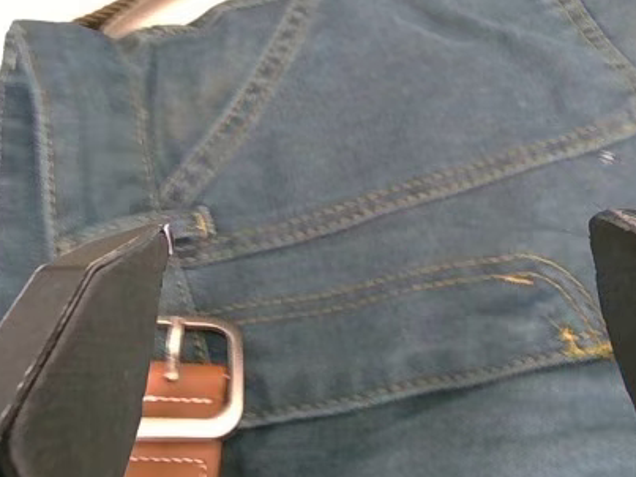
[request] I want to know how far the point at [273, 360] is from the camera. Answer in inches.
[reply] 8.7in
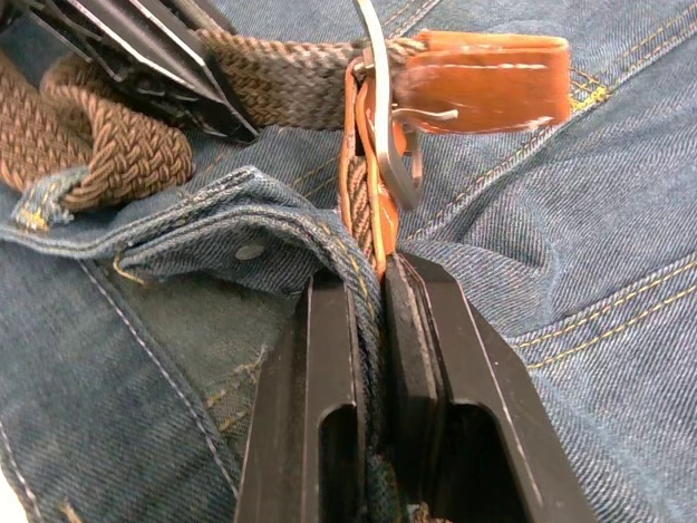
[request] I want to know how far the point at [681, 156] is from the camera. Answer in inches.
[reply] 5.4in
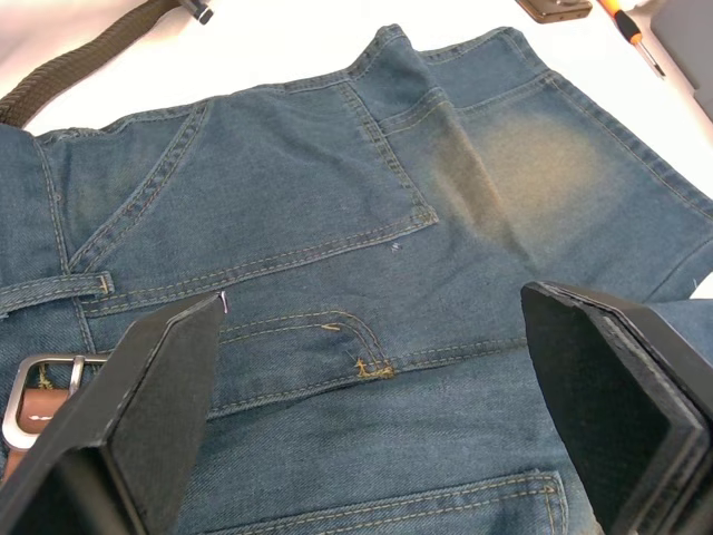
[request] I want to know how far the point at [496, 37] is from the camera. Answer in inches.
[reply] 15.7in
